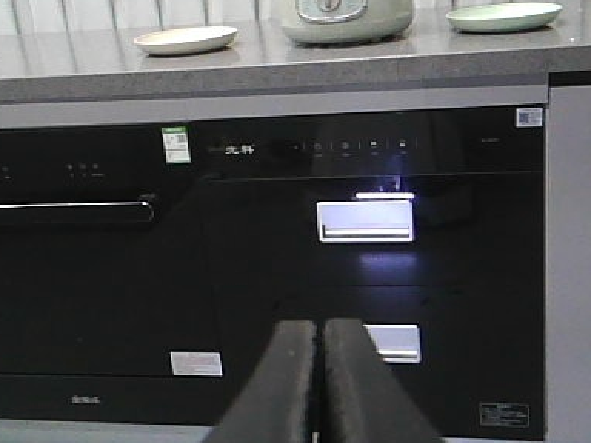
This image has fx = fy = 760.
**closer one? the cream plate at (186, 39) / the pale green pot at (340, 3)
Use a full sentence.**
Out of the cream plate at (186, 39) and the pale green pot at (340, 3), closest to the camera is the pale green pot.

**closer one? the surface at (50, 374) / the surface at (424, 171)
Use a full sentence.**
Out of the surface at (50, 374) and the surface at (424, 171), closest to the camera is the surface at (424, 171).

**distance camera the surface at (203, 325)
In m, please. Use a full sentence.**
The camera is separated from the surface at (203, 325) by 1.44 meters.

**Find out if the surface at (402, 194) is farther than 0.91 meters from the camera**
Yes.

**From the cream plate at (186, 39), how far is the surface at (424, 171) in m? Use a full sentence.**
The distance separating the cream plate at (186, 39) and the surface at (424, 171) is roughly 0.56 meters.

